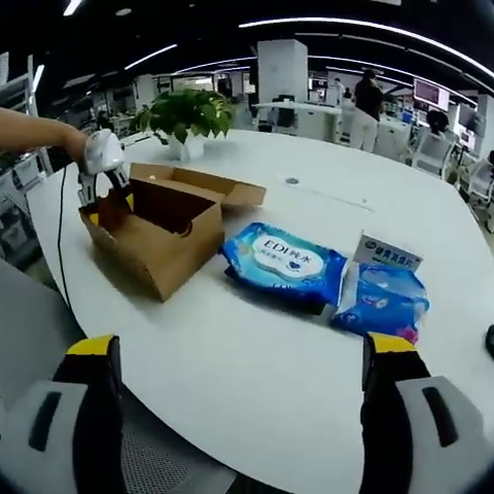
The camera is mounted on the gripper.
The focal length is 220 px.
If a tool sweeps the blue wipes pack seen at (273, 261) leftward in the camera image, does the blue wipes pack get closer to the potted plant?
Yes

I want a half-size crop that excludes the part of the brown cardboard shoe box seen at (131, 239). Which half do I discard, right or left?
Left

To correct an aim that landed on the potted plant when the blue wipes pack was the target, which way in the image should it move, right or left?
Right

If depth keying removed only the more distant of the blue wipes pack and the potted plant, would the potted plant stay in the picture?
No

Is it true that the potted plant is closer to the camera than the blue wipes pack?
No

